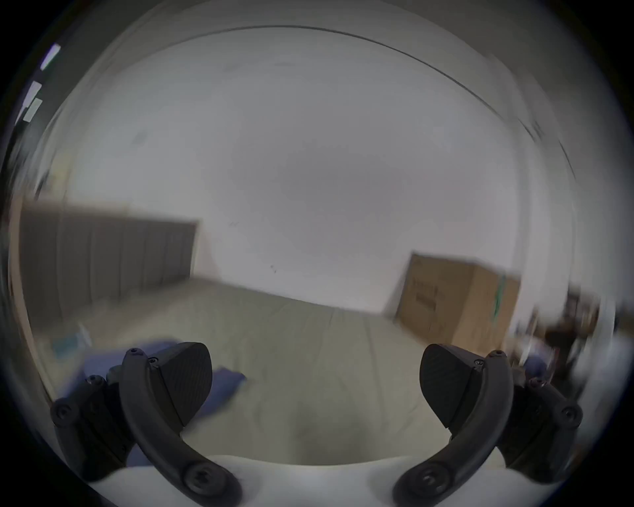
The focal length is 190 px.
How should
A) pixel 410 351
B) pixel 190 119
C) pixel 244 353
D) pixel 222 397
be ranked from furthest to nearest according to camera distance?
pixel 190 119 → pixel 410 351 → pixel 244 353 → pixel 222 397

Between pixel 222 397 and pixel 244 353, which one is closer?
pixel 222 397

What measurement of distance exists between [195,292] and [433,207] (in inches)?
66.02

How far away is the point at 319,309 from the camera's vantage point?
1.140 metres

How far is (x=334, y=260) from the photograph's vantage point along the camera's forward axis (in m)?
1.206

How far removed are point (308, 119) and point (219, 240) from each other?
1.065m

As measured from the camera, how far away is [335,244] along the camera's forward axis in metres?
1.199

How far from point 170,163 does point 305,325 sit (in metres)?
1.598

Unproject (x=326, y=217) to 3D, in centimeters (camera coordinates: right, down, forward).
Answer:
(5.5, -23.7, 118.6)

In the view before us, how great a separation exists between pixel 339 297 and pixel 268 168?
38.94 inches

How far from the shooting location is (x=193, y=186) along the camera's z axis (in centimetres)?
113.7

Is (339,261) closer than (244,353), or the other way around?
(244,353)

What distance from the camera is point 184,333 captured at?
0.517 m

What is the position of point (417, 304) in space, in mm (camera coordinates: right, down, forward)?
(624, 314, 1045)

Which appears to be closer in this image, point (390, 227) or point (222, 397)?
point (222, 397)

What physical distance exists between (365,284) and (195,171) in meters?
1.489

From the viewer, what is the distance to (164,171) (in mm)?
1111

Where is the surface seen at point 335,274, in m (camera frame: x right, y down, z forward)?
(0.118, 0.131, 1.212)

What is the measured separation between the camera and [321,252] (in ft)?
3.936

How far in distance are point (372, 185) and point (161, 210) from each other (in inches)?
63.48

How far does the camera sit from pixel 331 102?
1.128 m

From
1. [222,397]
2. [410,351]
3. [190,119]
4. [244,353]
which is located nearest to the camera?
[222,397]

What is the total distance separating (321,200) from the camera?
1178 mm
